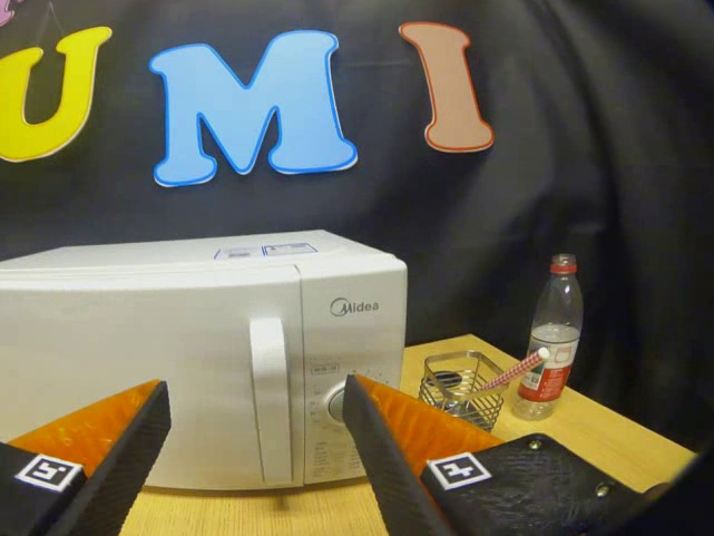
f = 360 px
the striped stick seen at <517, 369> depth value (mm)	298
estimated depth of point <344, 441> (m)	0.25
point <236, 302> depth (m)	0.21
